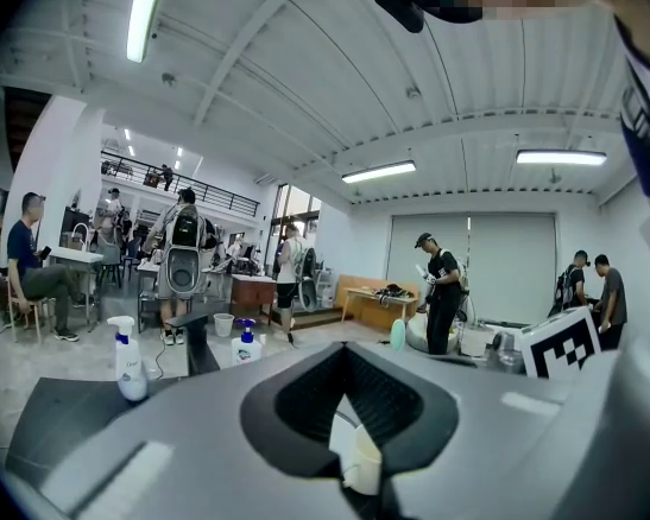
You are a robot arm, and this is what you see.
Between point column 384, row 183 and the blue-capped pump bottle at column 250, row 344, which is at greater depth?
The more distant is point column 384, row 183.
